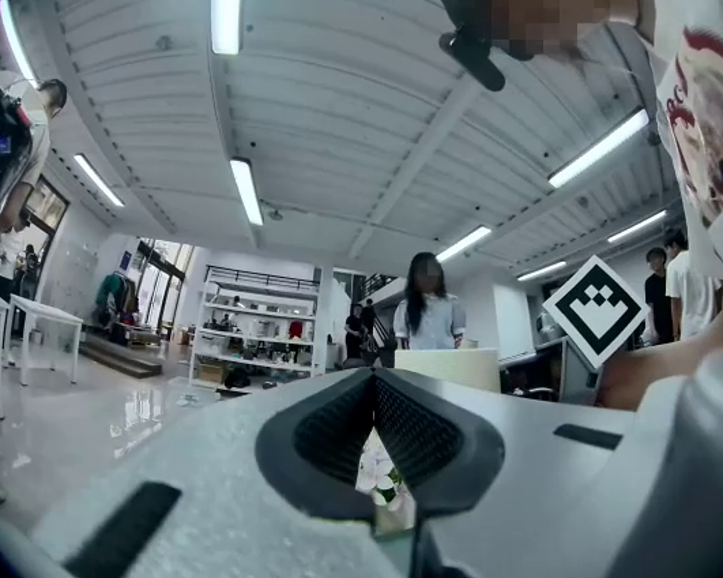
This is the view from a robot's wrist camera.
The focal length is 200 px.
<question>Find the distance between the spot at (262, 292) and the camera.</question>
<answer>145.0 inches</answer>
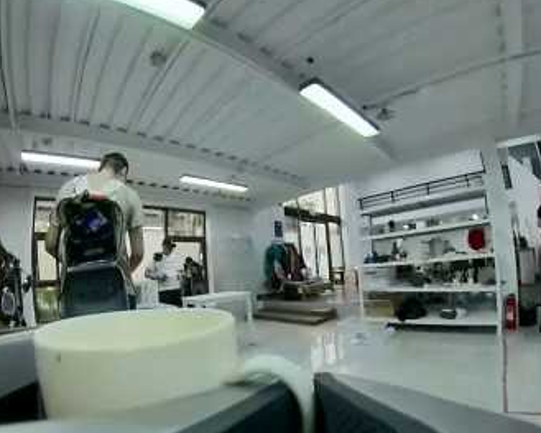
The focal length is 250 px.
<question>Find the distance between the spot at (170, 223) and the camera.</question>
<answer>216.4 inches</answer>
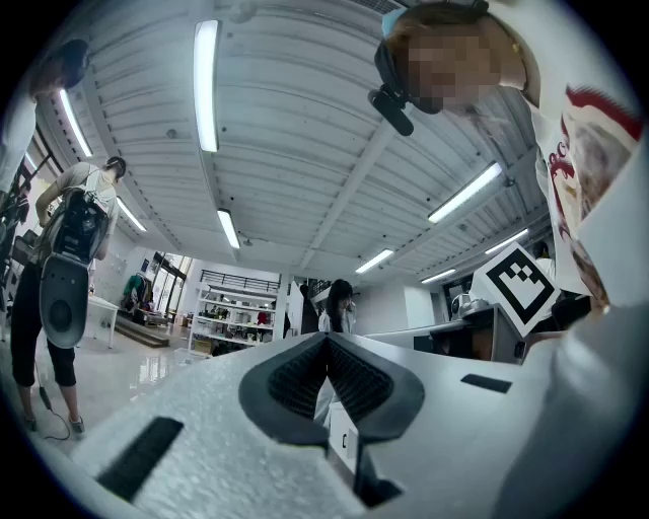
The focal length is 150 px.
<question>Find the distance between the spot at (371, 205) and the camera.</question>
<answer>97.1 inches</answer>
